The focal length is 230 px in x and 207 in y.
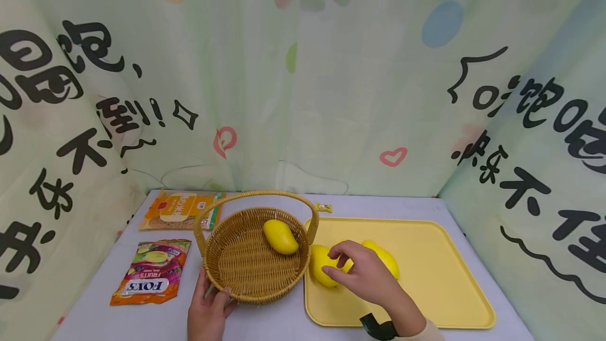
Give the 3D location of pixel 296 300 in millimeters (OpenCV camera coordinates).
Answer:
(4, 331, 530)

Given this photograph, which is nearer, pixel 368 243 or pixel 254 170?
pixel 368 243

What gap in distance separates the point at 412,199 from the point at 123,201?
0.900 metres

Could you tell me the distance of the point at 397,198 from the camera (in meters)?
0.826

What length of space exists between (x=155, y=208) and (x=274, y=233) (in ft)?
1.212

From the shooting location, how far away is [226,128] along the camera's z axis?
0.664 m

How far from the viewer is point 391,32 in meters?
0.465

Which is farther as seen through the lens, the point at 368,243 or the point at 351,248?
the point at 368,243

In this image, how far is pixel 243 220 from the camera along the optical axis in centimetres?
65.1

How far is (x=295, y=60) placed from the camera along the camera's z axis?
0.516m

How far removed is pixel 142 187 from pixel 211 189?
0.199 metres

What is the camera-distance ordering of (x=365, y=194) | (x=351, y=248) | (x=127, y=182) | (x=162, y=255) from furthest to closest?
1. (x=365, y=194)
2. (x=127, y=182)
3. (x=162, y=255)
4. (x=351, y=248)

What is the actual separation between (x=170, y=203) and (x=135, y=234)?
0.400 feet

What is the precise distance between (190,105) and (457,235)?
33.28 inches

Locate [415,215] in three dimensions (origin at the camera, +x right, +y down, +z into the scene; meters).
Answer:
(0.395, 0.164, 0.759)

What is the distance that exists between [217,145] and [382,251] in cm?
52.7

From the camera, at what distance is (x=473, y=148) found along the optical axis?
691mm

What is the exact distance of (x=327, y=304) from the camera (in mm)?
515

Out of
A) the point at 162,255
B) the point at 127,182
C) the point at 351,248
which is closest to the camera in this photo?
the point at 351,248

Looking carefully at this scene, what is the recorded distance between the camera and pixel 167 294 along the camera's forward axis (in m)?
0.522

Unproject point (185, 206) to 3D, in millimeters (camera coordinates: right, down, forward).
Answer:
(-323, 118, 681)

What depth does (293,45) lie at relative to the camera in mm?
489
